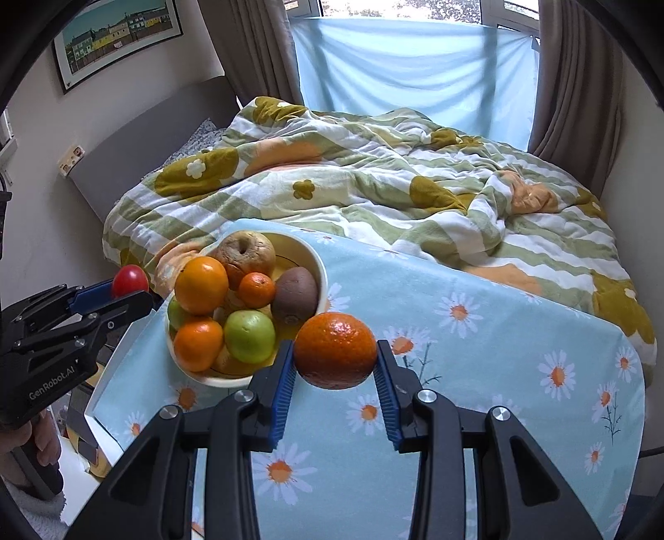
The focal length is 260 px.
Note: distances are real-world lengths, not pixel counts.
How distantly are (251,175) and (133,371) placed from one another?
2.382 feet

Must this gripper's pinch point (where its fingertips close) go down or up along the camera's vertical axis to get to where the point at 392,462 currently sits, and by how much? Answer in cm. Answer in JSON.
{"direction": "down", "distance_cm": 11.8}

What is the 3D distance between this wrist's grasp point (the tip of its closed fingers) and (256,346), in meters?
0.116

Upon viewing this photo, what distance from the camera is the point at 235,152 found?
74.8 cm

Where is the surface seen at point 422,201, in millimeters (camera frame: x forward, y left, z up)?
(609, -232, 215)

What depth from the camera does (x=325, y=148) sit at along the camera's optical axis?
78.1 centimetres

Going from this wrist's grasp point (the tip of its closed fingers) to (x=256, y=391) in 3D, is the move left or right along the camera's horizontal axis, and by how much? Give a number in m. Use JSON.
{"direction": "left", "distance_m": 0.027}

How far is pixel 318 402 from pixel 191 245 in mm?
663

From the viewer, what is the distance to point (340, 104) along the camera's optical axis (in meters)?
1.240

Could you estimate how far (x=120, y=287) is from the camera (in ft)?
0.426

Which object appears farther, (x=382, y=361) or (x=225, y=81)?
(x=225, y=81)

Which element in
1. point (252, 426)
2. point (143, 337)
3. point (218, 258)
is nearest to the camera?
point (252, 426)

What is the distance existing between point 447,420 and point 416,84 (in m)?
1.473

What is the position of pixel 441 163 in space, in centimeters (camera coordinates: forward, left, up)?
(76.3, -38.0, 42.2)

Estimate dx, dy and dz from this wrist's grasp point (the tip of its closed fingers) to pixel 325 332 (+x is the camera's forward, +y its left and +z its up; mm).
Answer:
(-25, 4, 17)

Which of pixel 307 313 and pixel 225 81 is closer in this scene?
pixel 307 313

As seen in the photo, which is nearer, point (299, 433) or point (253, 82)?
point (299, 433)

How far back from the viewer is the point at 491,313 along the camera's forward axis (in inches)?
9.63

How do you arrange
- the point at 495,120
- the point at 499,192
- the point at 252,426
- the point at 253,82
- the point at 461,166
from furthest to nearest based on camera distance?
1. the point at 253,82
2. the point at 495,120
3. the point at 461,166
4. the point at 499,192
5. the point at 252,426

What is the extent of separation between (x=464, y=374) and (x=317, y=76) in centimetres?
161.1

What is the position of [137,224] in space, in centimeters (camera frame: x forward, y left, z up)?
(70.7, 70.8, 21.8)

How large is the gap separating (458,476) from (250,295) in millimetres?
225

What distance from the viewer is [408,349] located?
0.786 feet

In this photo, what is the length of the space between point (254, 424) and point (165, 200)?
0.948 meters

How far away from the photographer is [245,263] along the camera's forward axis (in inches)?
10.02

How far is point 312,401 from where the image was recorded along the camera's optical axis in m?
0.223

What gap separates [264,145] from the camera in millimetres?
752
